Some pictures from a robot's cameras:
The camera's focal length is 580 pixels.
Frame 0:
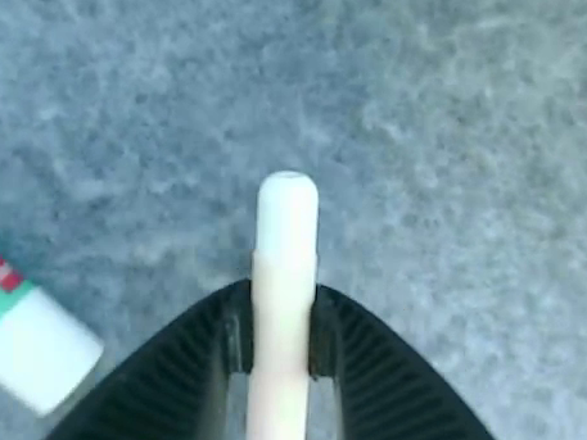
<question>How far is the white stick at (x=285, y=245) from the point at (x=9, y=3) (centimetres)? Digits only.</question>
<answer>7.9</answer>
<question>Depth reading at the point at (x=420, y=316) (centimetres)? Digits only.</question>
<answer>14.0</answer>
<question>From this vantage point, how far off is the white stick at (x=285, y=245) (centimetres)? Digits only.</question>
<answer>11.9</answer>
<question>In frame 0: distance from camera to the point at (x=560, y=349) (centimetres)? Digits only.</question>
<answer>14.1</answer>
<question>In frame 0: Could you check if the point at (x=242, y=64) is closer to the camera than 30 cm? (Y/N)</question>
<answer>Y.</answer>
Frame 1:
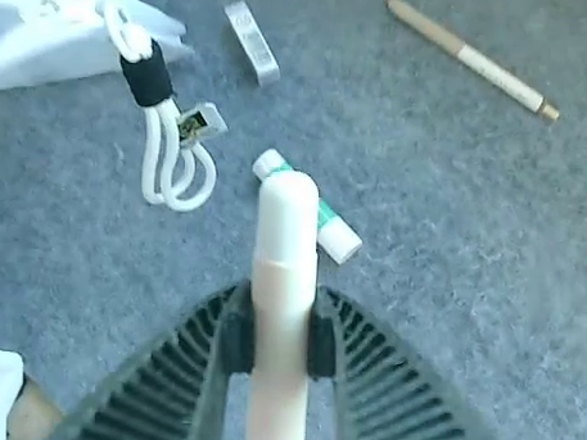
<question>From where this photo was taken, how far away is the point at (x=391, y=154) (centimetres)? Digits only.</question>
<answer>36.9</answer>
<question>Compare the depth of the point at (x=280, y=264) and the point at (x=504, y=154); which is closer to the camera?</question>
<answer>point at (x=280, y=264)</answer>
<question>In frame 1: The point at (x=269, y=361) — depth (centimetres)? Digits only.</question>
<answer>12.8</answer>
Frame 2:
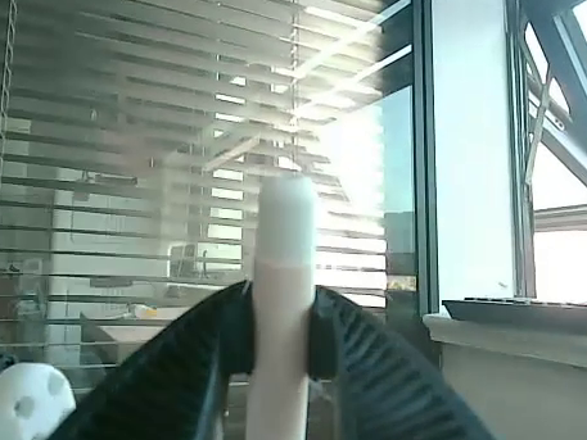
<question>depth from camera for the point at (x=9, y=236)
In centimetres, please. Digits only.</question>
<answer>59.0</answer>
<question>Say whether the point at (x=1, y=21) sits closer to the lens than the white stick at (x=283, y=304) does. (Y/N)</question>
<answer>N.</answer>
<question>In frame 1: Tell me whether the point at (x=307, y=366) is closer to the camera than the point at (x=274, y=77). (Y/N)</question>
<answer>Y.</answer>
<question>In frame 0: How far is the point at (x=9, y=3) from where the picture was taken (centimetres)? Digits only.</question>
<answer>12.5</answer>
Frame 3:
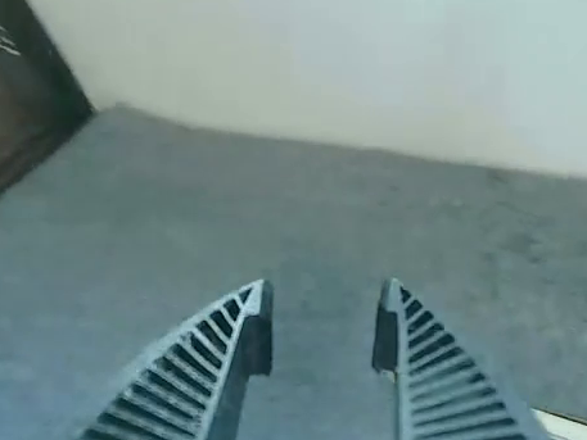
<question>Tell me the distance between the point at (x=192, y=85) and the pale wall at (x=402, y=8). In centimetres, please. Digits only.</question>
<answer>26.1</answer>
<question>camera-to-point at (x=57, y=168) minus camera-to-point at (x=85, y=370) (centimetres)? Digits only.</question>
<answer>22.3</answer>
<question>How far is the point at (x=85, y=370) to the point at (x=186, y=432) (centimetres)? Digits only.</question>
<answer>34.0</answer>
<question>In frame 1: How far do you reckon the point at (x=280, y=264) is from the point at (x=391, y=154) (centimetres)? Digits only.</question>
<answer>26.3</answer>
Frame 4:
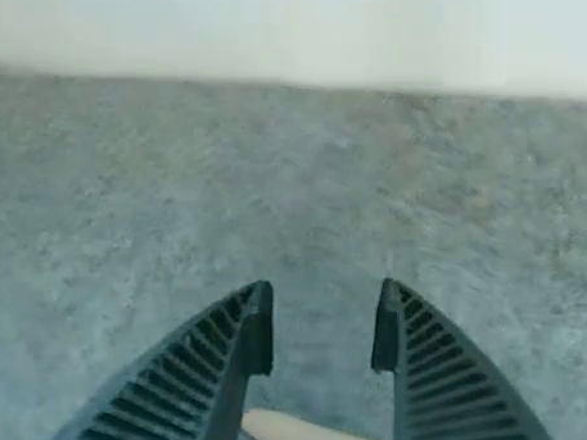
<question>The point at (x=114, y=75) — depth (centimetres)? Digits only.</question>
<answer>42.1</answer>
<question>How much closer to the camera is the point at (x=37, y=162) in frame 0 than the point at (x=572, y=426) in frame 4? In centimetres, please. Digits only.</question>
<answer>2.9</answer>
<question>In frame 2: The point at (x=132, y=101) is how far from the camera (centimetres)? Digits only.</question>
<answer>65.0</answer>
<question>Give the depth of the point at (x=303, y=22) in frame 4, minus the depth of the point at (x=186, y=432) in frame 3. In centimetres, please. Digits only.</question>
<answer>22.1</answer>
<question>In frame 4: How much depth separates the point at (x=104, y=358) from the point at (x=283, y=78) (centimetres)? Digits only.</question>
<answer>11.6</answer>
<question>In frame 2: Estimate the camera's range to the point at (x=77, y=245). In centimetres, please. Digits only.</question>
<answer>61.8</answer>
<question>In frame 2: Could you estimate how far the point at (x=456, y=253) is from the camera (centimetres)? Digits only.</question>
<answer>77.0</answer>
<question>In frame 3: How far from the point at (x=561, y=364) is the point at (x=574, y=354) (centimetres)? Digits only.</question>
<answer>0.9</answer>
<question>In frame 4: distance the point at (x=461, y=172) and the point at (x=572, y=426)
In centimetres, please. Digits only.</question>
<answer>11.0</answer>
